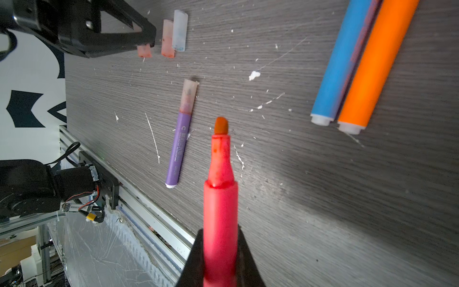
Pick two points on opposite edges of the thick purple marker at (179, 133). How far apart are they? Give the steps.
True size ~ 13.0 cm
Edges: (168, 188), (191, 81)
Size in the image = sqrt((191 - 168)**2 + (188 - 81)**2) = 109 px
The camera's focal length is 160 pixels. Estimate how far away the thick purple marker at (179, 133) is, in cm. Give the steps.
Depth = focal length * true size / size in the image = 160 * 13.0 / 109 = 19.1 cm
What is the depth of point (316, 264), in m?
0.134
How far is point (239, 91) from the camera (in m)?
0.159
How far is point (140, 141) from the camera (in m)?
0.268
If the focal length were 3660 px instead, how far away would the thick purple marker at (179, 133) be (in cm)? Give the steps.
Depth = focal length * true size / size in the image = 3660 * 13.0 / 109 = 436.5 cm
